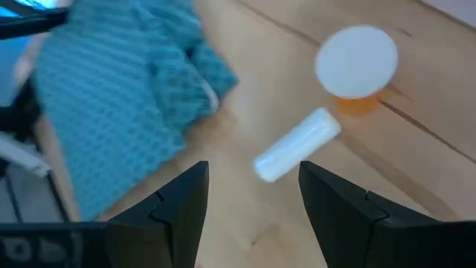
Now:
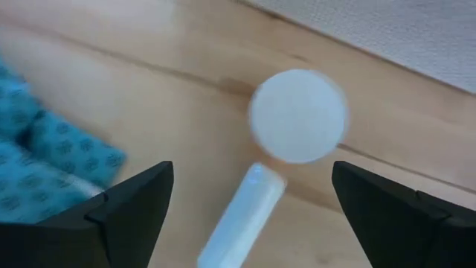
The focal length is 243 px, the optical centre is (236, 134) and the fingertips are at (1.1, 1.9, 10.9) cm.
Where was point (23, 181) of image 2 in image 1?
[182, 71]
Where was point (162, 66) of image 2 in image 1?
[284, 23]
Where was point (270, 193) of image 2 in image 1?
[323, 129]
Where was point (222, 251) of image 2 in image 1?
[273, 158]
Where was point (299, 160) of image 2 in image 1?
[348, 95]
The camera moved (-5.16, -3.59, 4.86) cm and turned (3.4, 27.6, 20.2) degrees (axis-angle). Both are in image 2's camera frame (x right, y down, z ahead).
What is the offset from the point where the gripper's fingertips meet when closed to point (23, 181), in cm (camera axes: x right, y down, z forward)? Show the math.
In image 1: (182, 71)
Lens distortion: small
Corrected for the turn = (182, 71) rotated by (-3.4, -27.6, -20.2) degrees = (12, 123)
Parallax in y = 123 − 181 = -58 px
Pixels from centre = 123 − 134 = -11 px
Depth = (focal length × move down − pixels from centre × move ahead) / parallax = (243 × (-3.59) − (-11) × 4.86) / (-58) = (-872.37 − (-53.46)) / (-58) = -818.91 / (-58) = 14.1 cm
Right of the camera ≈ -12.6 cm
Down from the camera ≈ 2.8 cm
From the fingertips = (right, down, depth) − fingertips = (-12.6, 2.8, 14.1) − (1.1, 1.9, 10.9) = (-13.7, 0.9, 3.2) cm
Between the fingers? no
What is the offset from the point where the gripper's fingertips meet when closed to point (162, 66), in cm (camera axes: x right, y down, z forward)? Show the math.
In image 1: (284, 23)
Lens distortion: small
Corrected for the turn = (284, 23) rotated by (-3.4, -27.6, -20.2) degrees = (126, 45)
Parallax in x = 126 − 162 = -36 px
Pixels from centre = 126 − 236 = -110 px
Depth = (focal length × move right − pixels from centre × move ahead) / parallax = (243 × (-5.16) − (-110) × 4.86) / (-36) = (-1253.88 − (-534.6)) / (-36) = -719.28 / (-36) = 20.0 cm
Right of the camera = (x − centre x) × depth / focal length = (162 − 236) × 20.0 / 243 = -6.1 cm
Down from the camera = (y − centre y) × depth / focal length = (66 − 134) × 20.0 / 243 = -5.6 cm
From the fingertips = (right, down, depth) − fingertips = (-6.1, -5.6, 20.0) − (1.1, 1.9, 10.9) = (-7.2, -7.5, 9.1) cm
Between the fingers? no
